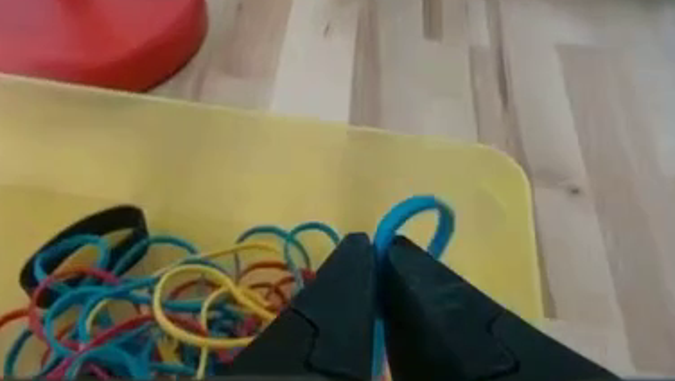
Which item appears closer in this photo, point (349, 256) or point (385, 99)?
point (349, 256)

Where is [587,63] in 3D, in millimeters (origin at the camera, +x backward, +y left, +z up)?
(-371, -160, 81)

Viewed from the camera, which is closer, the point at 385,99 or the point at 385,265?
the point at 385,265

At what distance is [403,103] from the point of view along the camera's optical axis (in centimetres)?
33.4

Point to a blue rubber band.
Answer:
(420, 205)

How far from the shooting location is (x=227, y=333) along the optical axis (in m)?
0.216

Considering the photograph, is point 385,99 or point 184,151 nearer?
point 184,151

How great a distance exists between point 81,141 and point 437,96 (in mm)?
196

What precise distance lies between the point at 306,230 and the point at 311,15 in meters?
0.167

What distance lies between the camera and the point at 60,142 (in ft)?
0.933

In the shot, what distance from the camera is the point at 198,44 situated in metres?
0.342

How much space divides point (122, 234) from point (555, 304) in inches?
7.63

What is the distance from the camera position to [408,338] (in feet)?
0.272

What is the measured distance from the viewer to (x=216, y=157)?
0.280 metres

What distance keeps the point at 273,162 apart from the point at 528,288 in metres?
0.130

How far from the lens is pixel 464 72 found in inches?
13.94

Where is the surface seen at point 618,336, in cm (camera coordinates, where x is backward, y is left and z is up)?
(-26.0, -12.3, -6.4)

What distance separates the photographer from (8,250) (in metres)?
0.255
